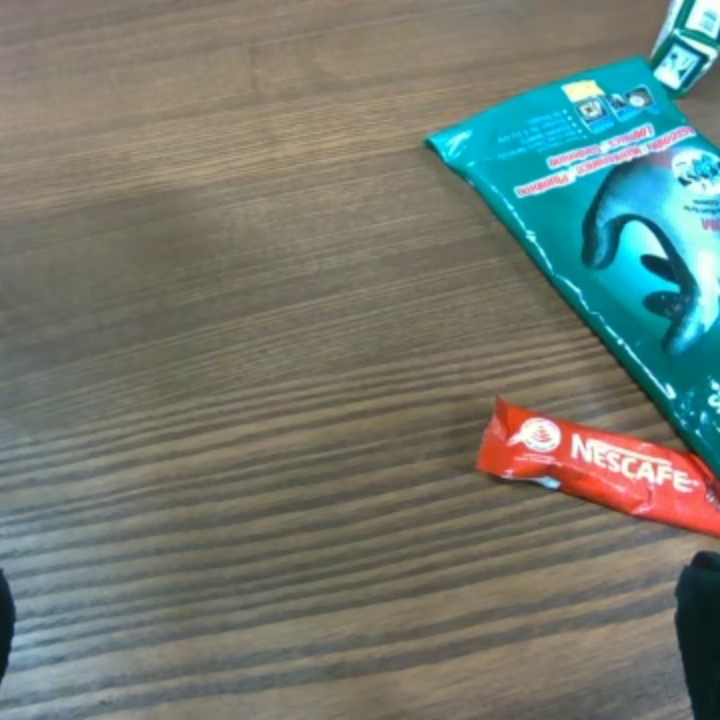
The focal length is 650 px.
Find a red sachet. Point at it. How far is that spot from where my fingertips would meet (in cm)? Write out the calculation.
Where the fingertips would meet: at (342, 591), depth ≈ 9.5 cm
Red sachet: at (651, 481), depth ≈ 24.4 cm
Forward = object depth - fingertip depth = 24.4 - 9.5 = 14.9 cm
Right of the fingertips ≈ 11.5 cm
Down from the fingertips ≈ 1.1 cm
Distance = √(forward² + right² + down²) = √(14.9² + 11.5² + 1.1²) = 18.9 cm
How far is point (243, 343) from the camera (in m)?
0.28
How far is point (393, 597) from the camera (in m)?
0.23
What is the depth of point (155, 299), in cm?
28.8
